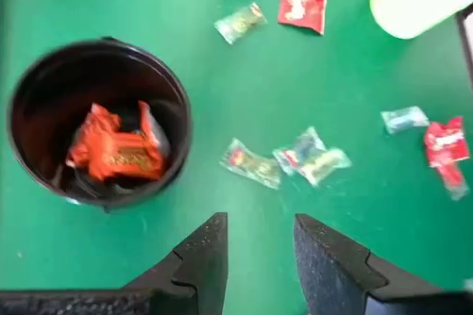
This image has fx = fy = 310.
Left of the end effector or right of it, where's the black cup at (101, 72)? -> Left.
How deep is the black cup relative to the fingertips, in the gripper's pointing direction in m? -> 0.222 metres.
